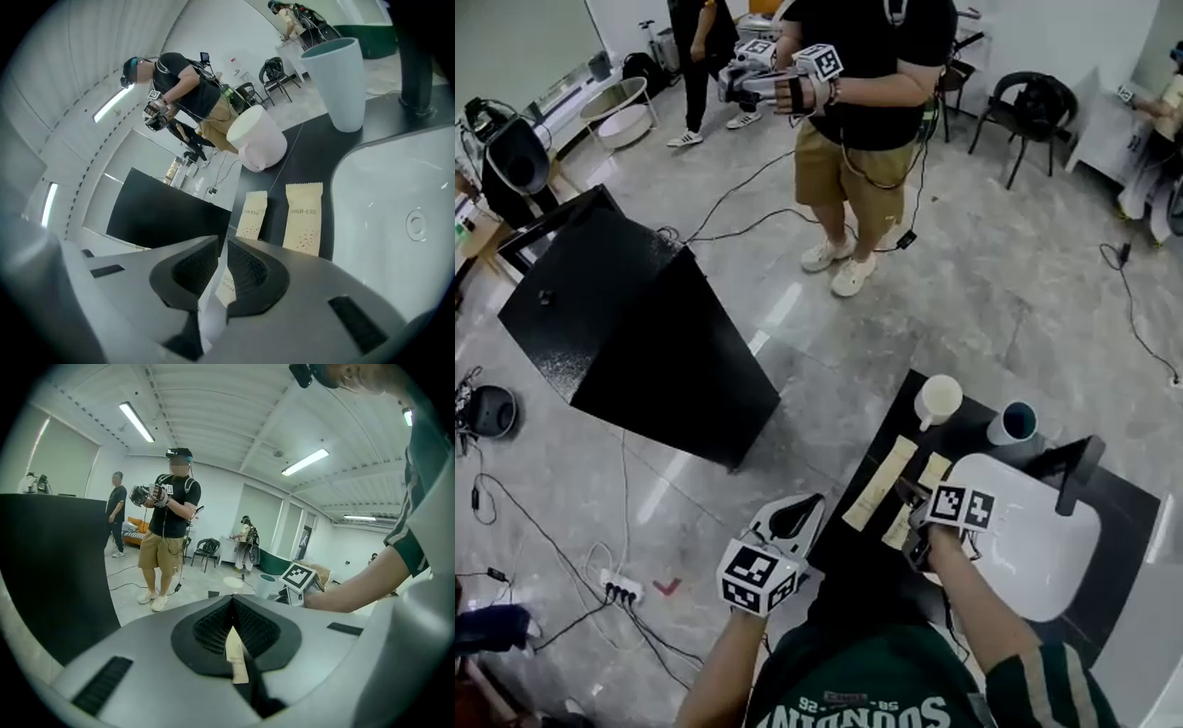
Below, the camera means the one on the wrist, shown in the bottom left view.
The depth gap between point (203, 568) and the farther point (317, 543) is 1.53 m.
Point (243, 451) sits 2.09 m from the camera.
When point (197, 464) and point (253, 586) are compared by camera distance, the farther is point (197, 464).
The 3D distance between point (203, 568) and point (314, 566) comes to 3.30 m.
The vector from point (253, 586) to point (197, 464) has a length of 3.64 m.
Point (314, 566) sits 2.81 m from the camera.
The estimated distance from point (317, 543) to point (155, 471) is 6.60 m.
